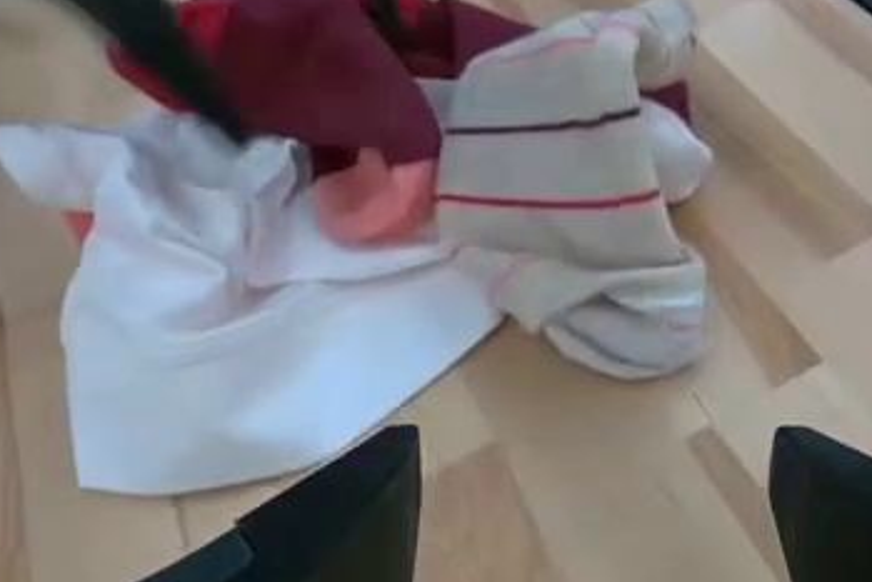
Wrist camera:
Does the end effector need a leftward or rightward shift to align with the white garment at pixel (233, 330)?
left

where's the maroon garment at pixel (308, 41) from the tool tip, lateral vertical and depth
In centimetres, please. Count right and down and forward as positive.
[-7.0, -5.3, 13.6]

How far is the white garment at pixel (233, 330) beyond where the jaws currently end, along the gripper axis? In centimetres, please.
13.2

